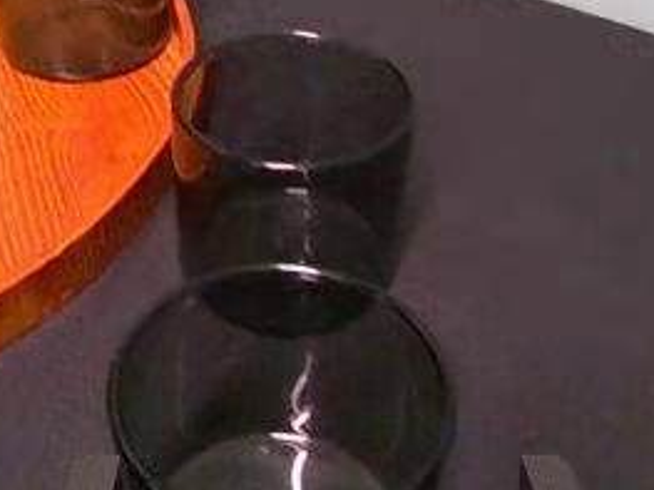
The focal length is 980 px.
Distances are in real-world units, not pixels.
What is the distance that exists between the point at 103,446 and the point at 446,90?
7.48 inches

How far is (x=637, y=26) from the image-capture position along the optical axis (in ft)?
1.365

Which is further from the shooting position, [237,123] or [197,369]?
[237,123]

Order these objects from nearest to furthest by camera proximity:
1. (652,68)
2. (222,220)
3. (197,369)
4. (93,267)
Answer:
1. (197,369)
2. (222,220)
3. (93,267)
4. (652,68)

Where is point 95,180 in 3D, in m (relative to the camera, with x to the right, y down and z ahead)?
(-0.073, -0.021, 0.307)

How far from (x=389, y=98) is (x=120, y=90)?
0.386ft

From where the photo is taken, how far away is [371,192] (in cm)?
24.7

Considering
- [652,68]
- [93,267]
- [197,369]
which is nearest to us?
[197,369]

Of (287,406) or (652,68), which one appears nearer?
(287,406)

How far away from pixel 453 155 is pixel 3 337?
0.159 meters

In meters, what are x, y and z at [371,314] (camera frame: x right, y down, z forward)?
(0.010, 0.015, 0.218)

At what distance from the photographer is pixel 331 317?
0.223 m

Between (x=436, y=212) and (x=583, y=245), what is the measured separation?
0.046 m

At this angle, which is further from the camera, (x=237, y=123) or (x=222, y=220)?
(x=237, y=123)

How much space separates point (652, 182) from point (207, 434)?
17.7 cm

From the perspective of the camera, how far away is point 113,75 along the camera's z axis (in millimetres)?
349

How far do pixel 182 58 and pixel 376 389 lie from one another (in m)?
0.174

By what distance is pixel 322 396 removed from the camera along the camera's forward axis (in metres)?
0.234

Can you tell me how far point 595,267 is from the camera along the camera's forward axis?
29.5cm

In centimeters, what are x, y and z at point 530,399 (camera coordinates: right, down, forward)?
(5.2, 3.9, 25.7)

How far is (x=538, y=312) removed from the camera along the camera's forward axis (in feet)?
0.920

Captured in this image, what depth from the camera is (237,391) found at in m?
0.234

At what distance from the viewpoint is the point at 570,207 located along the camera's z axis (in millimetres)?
315
